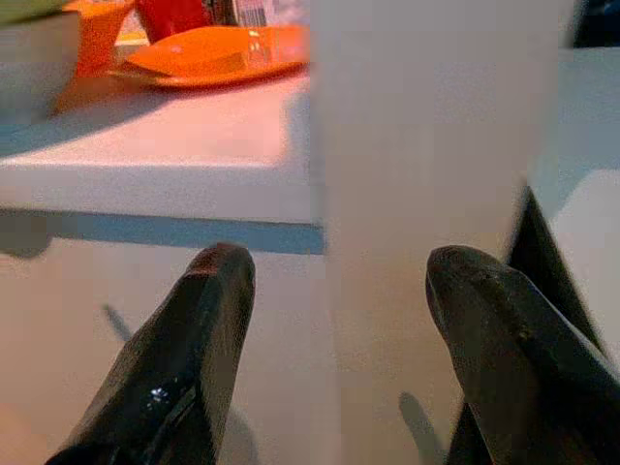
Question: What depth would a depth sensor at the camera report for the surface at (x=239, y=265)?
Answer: 9.0 cm

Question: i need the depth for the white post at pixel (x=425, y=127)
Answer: 13.4 cm

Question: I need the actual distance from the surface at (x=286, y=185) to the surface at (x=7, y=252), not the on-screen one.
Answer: 27.8 cm

